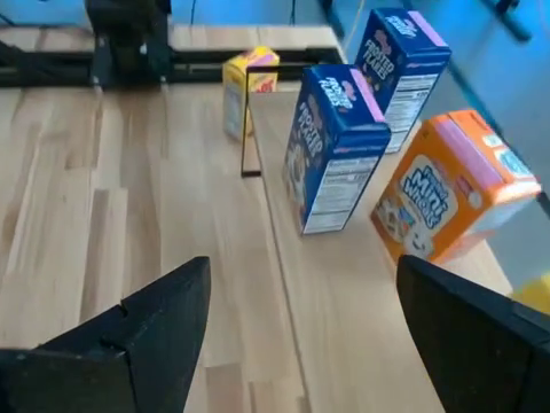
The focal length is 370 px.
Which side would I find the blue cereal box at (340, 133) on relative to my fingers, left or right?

right

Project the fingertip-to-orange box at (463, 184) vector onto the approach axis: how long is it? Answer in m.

0.126 m

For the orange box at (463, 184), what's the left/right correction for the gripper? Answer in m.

right: 0.108 m

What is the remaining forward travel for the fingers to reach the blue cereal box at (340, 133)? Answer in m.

0.134 m

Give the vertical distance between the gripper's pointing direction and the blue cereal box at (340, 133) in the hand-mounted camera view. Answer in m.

up: 0.018 m

